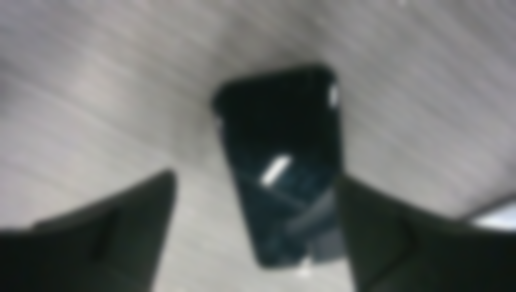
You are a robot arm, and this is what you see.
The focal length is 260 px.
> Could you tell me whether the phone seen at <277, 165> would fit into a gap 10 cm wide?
yes
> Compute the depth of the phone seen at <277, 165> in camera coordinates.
16.6 cm
